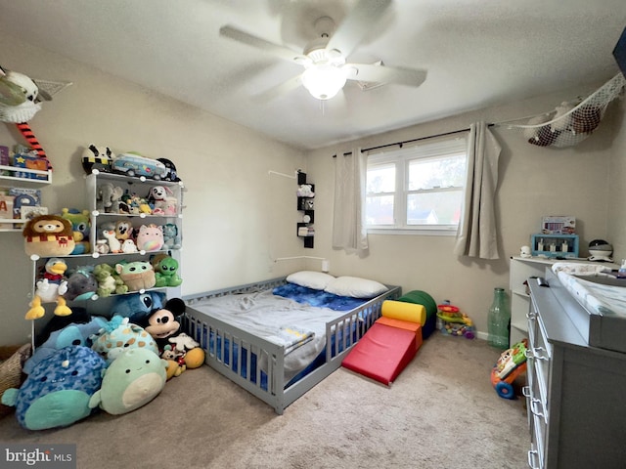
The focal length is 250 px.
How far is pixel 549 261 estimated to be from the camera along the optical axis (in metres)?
1.92

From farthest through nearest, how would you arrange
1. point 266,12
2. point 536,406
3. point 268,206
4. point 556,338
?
point 268,206
point 266,12
point 536,406
point 556,338

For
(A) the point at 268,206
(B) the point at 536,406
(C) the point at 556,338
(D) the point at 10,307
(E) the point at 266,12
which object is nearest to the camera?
(C) the point at 556,338

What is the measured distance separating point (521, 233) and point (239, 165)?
3060 millimetres

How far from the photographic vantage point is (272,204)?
340cm

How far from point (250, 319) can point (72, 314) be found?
1273 mm

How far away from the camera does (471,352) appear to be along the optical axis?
2281 millimetres

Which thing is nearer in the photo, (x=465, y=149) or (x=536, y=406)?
(x=536, y=406)

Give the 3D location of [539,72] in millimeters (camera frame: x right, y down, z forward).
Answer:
(1734, -1239, 1886)

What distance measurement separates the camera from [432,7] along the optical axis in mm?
1335

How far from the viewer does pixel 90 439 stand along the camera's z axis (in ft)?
4.24

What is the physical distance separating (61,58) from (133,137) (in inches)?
24.7

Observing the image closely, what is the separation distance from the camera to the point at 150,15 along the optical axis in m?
1.43

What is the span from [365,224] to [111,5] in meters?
2.81

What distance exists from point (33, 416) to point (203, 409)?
830mm

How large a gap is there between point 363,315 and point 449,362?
31.5 inches

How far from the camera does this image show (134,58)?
1.80 meters

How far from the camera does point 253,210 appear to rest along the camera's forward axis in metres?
3.17

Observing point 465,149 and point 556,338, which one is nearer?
point 556,338

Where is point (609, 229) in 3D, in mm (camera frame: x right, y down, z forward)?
(2342, -42, 1943)

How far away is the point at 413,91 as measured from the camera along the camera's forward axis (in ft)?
7.11

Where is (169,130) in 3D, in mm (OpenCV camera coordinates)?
(-1377, -1001, 2367)

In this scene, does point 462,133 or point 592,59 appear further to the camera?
point 462,133
